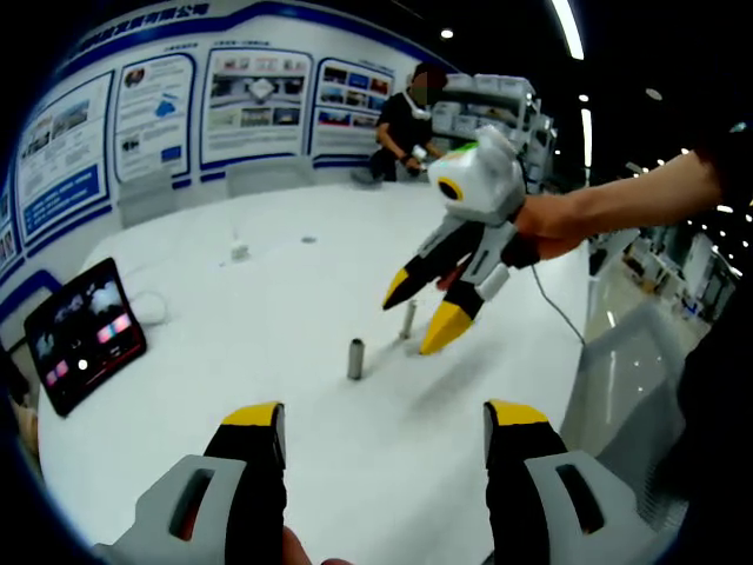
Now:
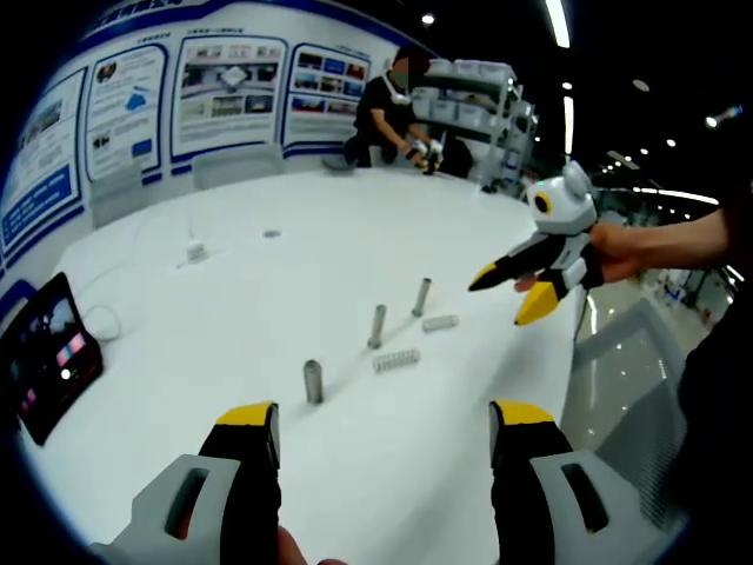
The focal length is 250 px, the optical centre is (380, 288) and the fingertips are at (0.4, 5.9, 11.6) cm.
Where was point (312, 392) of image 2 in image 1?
[353, 369]
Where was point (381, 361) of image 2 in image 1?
[411, 350]
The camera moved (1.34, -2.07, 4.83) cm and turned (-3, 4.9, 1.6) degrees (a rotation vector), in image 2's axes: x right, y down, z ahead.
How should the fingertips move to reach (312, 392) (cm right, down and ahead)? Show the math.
Match in image 1: (353, 369)
Lens distortion: too large to triangulate
Estimated depth ~ 20.3 cm
Right of the camera ~ -6.1 cm
Down from the camera ~ 9.3 cm
From the fingertips = (right, down, depth) - fingertips = (-6.1, 9.3, 20.3) - (0.4, 5.9, 11.6) = (-6.5, 3.4, 8.7) cm
Between the fingers? no
